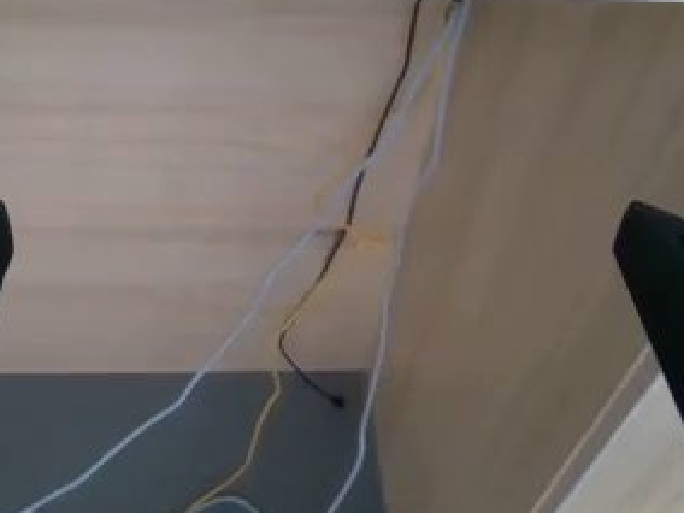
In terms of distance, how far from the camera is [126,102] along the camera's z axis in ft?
2.952

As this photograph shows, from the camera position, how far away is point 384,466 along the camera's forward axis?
1.182 metres

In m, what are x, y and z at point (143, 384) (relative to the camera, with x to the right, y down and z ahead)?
(-0.316, 0.204, 1.227)

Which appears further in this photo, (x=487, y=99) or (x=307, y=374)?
(x=307, y=374)

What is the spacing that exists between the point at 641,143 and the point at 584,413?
20.7cm

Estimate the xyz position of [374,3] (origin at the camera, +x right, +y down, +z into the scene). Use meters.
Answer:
(0.033, -0.269, 0.851)

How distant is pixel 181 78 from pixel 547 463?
0.555 meters

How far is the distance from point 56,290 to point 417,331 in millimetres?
515

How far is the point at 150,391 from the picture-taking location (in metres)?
1.223

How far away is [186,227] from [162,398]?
1.048ft

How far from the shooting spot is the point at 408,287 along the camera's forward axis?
105.4 centimetres

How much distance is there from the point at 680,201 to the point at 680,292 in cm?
42.0

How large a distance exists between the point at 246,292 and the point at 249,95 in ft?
1.127

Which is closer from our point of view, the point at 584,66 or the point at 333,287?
the point at 584,66

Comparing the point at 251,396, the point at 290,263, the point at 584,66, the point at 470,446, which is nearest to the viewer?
the point at 584,66

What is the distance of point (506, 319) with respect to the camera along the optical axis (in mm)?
759

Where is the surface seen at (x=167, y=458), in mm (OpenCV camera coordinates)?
(-263, 305, 1163)

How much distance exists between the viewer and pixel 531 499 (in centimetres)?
70.7

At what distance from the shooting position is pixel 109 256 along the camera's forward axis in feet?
3.513

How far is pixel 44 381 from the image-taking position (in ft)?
3.952

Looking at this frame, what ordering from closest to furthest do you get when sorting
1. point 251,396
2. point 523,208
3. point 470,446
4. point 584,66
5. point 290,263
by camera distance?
point 584,66
point 523,208
point 470,446
point 290,263
point 251,396

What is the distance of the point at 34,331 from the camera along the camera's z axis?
116.5cm

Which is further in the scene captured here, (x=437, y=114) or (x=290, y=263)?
(x=290, y=263)
